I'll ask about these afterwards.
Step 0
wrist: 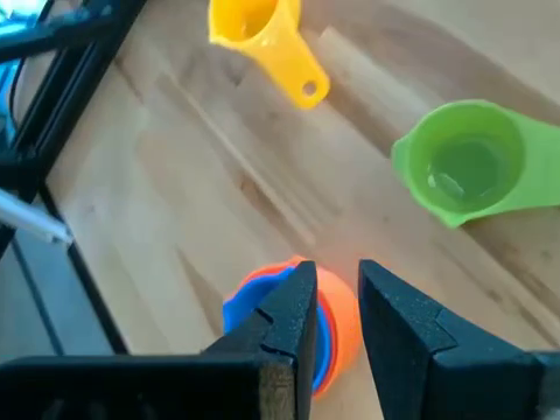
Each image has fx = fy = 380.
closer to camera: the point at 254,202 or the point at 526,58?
point at 526,58
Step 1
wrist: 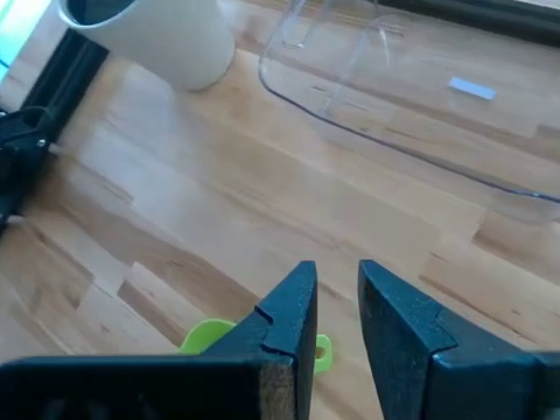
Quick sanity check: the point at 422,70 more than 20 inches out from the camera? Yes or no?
no
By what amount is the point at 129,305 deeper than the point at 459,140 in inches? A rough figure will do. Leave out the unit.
4
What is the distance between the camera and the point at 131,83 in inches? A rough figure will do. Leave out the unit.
20
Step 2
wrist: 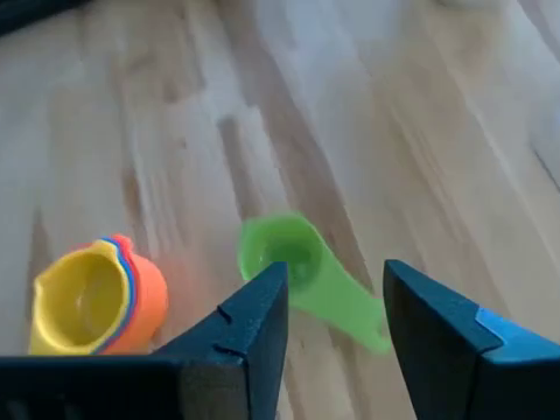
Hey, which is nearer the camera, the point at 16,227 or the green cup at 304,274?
green cup at 304,274
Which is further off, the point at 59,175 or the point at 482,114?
point at 59,175
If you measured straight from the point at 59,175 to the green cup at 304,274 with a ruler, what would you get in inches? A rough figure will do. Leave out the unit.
11
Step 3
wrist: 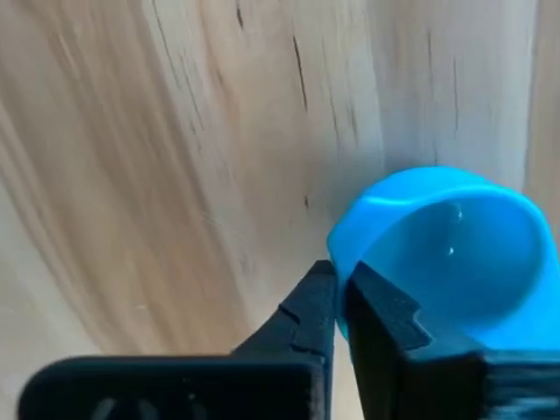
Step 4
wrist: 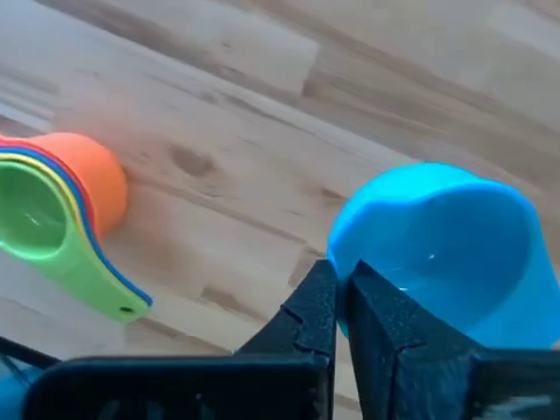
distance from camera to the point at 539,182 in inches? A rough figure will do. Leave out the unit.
10
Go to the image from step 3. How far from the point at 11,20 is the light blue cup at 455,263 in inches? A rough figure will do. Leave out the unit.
6
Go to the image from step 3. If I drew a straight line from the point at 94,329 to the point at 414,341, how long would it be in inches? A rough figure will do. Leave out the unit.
5
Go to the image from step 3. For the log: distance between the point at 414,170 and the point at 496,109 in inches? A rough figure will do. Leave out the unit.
1
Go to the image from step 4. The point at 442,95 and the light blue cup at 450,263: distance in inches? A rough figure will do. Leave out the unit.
6
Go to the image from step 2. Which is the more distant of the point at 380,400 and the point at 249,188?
point at 249,188
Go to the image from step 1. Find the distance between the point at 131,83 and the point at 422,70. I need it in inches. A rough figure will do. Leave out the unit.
14
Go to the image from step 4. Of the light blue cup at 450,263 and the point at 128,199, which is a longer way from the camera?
point at 128,199
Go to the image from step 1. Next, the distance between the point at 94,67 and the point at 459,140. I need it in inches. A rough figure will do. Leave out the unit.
19
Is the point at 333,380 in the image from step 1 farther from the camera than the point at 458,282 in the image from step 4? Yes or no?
yes
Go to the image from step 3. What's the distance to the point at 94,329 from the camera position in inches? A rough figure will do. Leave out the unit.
6
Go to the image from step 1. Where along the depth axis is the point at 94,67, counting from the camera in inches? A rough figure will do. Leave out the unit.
21
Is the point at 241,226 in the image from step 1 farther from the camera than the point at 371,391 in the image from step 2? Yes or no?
yes
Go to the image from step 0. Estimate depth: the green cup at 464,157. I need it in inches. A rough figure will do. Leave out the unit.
9
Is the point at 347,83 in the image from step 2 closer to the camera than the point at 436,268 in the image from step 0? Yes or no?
no
